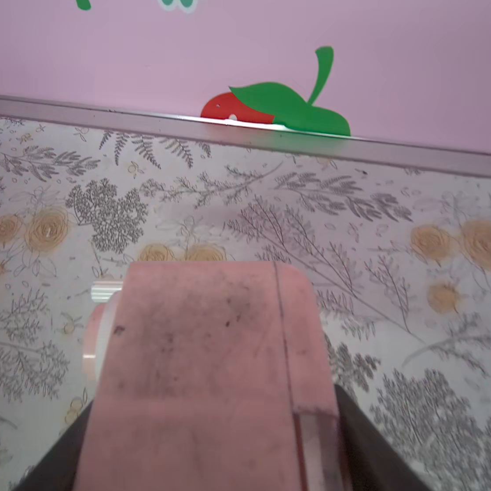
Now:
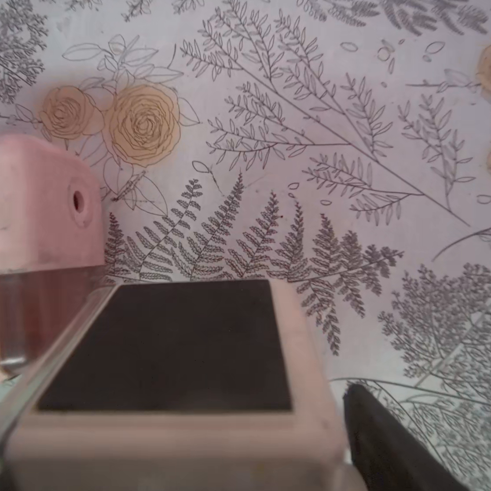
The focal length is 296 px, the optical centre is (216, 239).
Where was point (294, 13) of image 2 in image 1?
[295, 207]
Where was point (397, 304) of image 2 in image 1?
[381, 399]
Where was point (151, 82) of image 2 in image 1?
[209, 243]
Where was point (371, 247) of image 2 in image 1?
[358, 356]
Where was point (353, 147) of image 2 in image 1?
[338, 287]
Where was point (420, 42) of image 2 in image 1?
[373, 225]
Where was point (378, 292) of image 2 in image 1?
[366, 390]
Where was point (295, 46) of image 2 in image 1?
[297, 225]
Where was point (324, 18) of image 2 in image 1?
[313, 210]
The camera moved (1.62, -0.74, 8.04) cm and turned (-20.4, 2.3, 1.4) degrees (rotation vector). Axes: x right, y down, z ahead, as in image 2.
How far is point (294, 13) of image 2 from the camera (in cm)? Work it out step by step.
In image 1: (295, 207)
Lens distortion: small, but non-square pixels can throw off triangulation
Estimated depth ≈ 14.7 cm
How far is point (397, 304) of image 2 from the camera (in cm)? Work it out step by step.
In image 1: (381, 399)
Lens distortion: small, but non-square pixels can throw off triangulation
Estimated depth ≈ 13.8 cm
